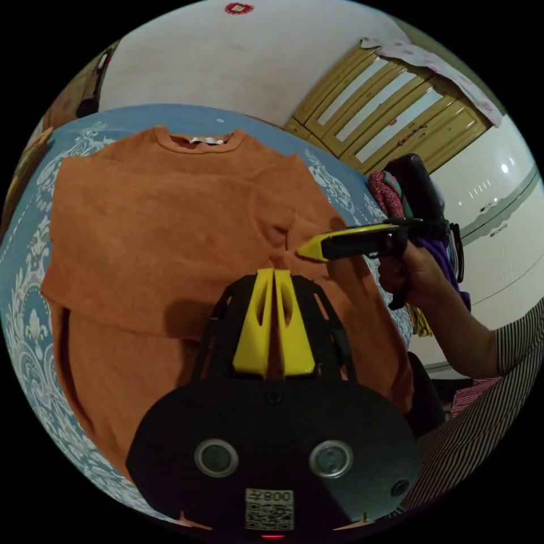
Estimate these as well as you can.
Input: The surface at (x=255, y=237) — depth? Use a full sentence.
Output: The depth of the surface at (x=255, y=237) is 250mm.
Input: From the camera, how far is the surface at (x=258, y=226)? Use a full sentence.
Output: As far as I can tell, the surface at (x=258, y=226) is 258mm from the camera.
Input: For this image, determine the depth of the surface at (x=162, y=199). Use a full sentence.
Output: The camera's distance to the surface at (x=162, y=199) comes out to 197mm.
